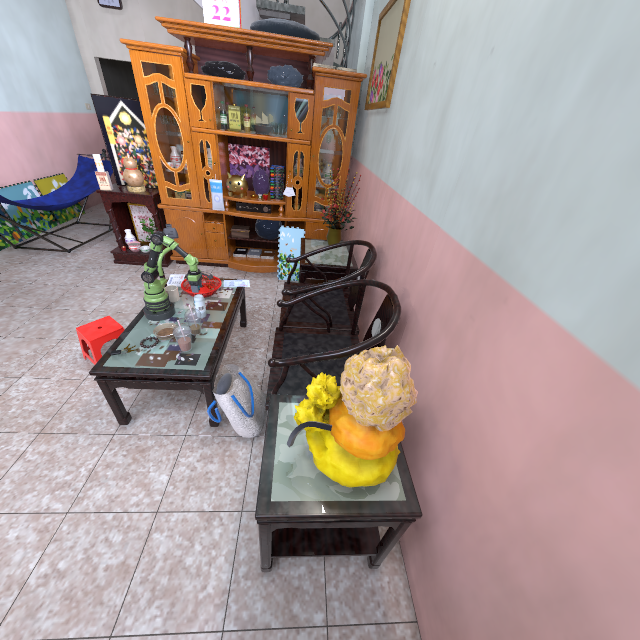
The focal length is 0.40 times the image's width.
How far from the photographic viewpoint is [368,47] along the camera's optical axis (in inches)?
105.87

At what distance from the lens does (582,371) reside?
0.55 metres

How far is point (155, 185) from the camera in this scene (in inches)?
123.08

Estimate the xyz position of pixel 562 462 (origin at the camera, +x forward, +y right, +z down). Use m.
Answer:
(0.581, 0.504, 0.296)

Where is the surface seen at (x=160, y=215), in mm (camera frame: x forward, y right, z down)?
(3164, -1804, -1182)

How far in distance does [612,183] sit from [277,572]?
1.68m

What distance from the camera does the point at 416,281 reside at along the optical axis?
132.9 centimetres

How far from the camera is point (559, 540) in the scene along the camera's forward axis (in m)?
0.58

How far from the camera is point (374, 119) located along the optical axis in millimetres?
2301

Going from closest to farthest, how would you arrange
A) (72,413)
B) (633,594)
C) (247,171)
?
(633,594) < (72,413) < (247,171)

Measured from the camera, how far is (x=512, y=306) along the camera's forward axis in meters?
0.74

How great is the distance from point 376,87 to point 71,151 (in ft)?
15.68

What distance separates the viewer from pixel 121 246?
3257mm

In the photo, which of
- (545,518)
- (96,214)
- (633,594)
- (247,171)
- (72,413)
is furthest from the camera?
(96,214)

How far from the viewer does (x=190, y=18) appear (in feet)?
13.72

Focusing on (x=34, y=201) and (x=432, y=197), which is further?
(x=34, y=201)

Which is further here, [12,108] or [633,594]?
[12,108]

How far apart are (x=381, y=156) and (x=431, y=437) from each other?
1898mm

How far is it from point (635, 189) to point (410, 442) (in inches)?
44.95

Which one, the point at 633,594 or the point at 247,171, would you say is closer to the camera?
the point at 633,594

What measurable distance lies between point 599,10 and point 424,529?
5.155 ft

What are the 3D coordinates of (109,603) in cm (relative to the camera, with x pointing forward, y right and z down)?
(109.0, -82.0, 110.4)

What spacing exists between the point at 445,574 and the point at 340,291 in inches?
71.24
